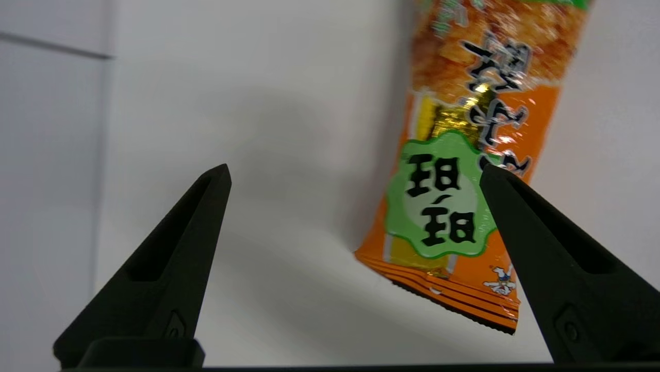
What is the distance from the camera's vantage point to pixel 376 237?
215 mm

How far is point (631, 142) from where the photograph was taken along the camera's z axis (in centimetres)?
18.4

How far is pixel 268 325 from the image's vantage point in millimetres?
318

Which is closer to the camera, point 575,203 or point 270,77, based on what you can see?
point 575,203

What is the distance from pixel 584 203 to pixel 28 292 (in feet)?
1.718

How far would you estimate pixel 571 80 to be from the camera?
0.191 metres

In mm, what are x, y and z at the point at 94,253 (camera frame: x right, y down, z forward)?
(-304, 80, 415)

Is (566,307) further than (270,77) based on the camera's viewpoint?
No

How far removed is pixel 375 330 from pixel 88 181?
0.359 m

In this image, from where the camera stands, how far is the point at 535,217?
0.090 meters

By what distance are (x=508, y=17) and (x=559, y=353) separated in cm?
15.4

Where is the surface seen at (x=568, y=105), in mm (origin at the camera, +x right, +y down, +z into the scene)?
(137, -50, 194)

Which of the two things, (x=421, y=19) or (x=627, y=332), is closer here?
(x=627, y=332)

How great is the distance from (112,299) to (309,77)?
0.734ft

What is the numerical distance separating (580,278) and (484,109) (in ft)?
0.388

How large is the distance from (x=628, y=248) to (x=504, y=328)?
8.5cm

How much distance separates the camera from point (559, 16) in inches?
6.32

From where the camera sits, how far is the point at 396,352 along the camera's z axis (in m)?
0.265

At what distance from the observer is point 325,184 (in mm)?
269

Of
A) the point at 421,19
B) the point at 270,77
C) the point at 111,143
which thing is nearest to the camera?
the point at 421,19

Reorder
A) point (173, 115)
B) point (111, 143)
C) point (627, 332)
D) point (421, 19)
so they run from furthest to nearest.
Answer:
point (111, 143) → point (173, 115) → point (421, 19) → point (627, 332)

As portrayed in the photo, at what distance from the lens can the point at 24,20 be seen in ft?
0.969

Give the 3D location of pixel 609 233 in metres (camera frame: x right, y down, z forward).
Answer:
(0.162, 0.025, 0.195)
